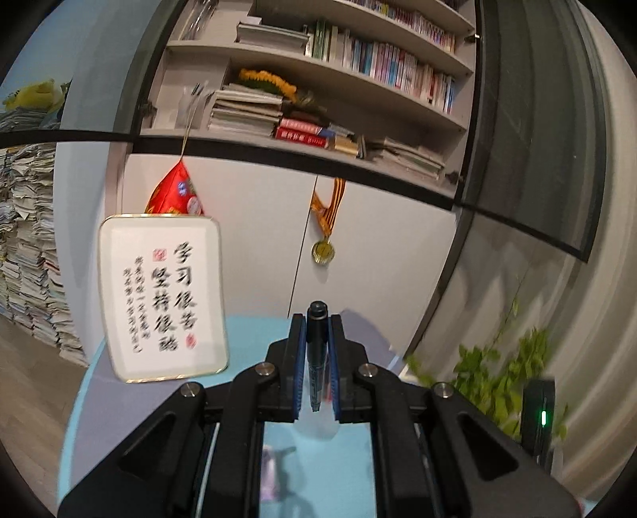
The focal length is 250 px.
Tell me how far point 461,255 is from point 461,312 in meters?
0.22

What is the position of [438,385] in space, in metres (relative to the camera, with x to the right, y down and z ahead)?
(0.041, 0.043, 0.068)

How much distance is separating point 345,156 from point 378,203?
16.2 centimetres

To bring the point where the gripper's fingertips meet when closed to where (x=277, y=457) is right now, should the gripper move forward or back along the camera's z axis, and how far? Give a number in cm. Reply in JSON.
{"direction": "forward", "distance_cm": 9.8}

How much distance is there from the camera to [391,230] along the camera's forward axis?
0.71 meters

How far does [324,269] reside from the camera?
0.71m

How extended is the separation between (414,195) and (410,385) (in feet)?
2.44

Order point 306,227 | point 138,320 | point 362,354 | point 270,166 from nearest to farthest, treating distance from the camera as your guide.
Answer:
point 362,354 → point 138,320 → point 270,166 → point 306,227

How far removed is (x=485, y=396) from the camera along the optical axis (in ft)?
1.60

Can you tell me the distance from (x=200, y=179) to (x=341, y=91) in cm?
53.9

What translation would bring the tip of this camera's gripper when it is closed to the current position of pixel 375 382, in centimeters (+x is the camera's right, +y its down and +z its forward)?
(1.9, 0.6, -5.8)

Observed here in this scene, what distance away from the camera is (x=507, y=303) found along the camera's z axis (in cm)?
61.2

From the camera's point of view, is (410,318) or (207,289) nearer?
(207,289)

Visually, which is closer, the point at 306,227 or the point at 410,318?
the point at 306,227

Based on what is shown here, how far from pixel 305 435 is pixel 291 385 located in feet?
0.91

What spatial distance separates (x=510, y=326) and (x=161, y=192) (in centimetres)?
101.3

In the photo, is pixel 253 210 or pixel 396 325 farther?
pixel 396 325

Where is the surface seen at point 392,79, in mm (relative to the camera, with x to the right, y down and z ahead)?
(260, -639, 662)

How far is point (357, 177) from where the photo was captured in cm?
64.9

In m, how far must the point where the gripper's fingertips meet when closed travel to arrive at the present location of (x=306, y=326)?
0.02

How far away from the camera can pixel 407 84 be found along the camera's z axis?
2.233ft

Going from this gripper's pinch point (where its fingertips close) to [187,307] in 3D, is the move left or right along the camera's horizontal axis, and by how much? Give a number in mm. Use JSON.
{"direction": "left", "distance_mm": 192}

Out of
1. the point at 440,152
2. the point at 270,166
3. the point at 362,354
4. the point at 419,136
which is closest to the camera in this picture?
the point at 362,354

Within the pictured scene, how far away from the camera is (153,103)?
1.488 feet

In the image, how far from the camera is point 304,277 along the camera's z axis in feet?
2.30

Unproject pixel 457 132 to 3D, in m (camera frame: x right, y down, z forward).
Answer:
(0.517, -0.477, 0.714)

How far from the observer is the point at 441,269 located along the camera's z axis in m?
0.83
